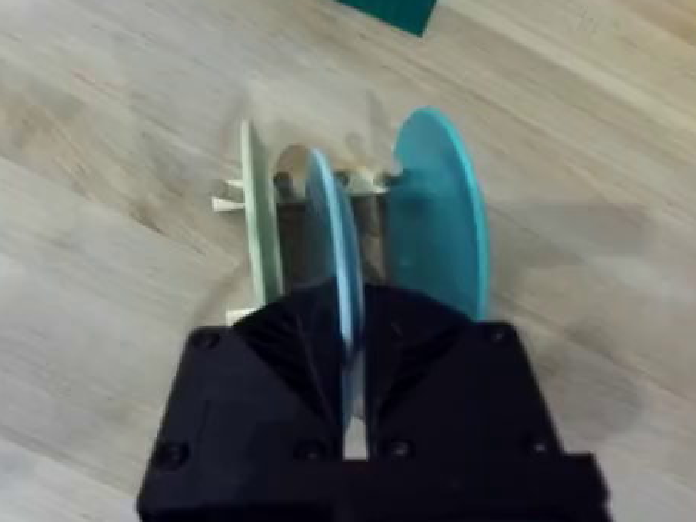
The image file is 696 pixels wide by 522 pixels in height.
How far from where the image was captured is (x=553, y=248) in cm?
31.7

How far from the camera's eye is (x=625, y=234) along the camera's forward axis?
31.9 centimetres

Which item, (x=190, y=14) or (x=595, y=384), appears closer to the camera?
(x=190, y=14)

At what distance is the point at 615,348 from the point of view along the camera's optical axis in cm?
32.2

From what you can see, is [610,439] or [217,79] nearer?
[217,79]

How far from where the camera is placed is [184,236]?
0.306 m

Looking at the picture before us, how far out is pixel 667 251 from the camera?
0.321 meters

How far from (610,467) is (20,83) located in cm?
38.9

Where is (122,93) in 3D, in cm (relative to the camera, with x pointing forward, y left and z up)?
(30.1, 12.1, 9.0)

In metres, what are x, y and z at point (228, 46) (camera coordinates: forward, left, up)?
(0.303, 0.064, 0.116)

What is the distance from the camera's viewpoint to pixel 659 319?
1.058 ft

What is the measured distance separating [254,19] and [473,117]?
131 mm

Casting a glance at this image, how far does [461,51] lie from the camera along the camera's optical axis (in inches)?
12.16

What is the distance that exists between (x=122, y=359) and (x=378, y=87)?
20.4cm

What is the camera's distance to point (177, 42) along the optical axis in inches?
11.85

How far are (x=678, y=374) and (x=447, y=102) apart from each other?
0.205 m
